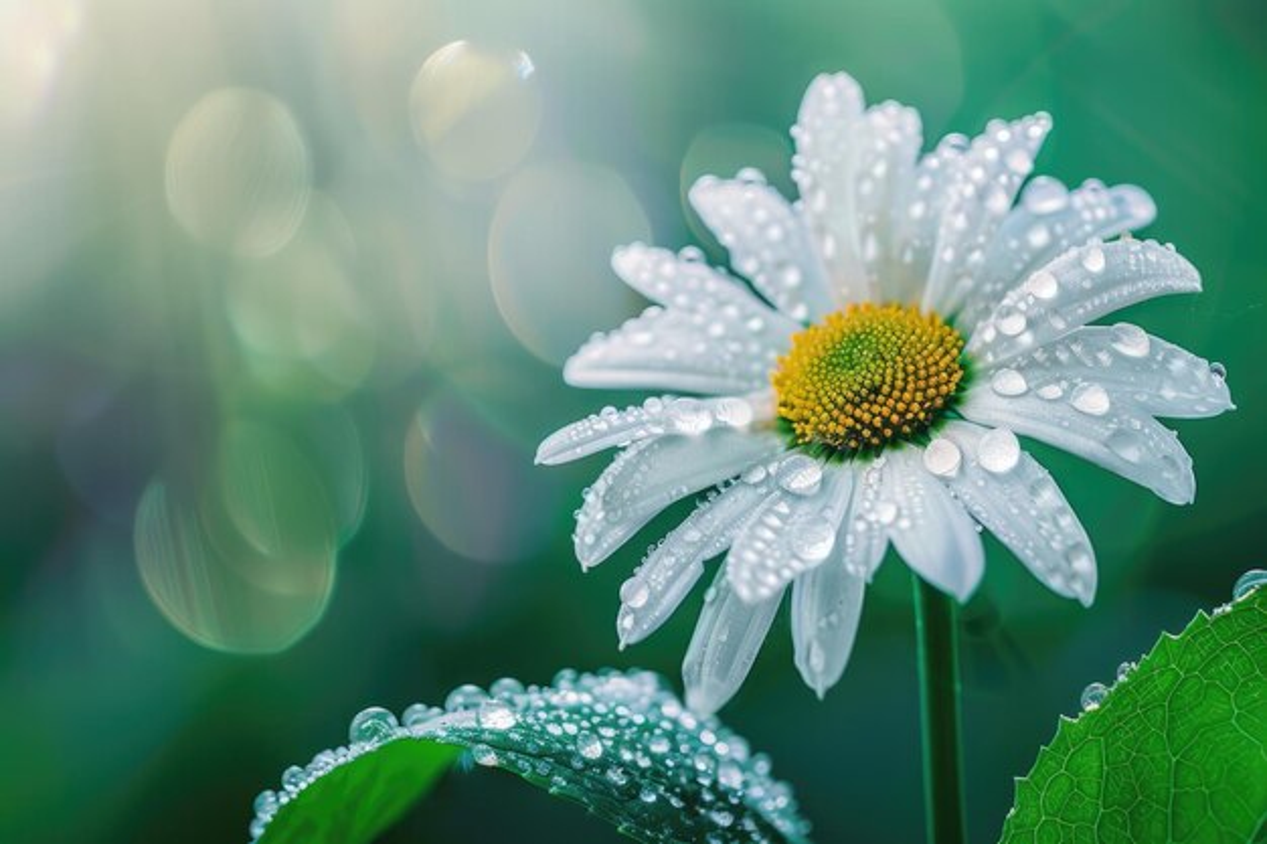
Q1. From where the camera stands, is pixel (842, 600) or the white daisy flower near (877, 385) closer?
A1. pixel (842, 600)

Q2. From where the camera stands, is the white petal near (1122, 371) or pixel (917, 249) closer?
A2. white petal near (1122, 371)

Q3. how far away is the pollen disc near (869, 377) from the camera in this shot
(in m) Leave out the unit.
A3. 0.169

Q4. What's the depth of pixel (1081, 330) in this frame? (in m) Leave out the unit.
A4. 0.156

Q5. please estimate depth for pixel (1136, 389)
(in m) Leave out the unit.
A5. 0.149

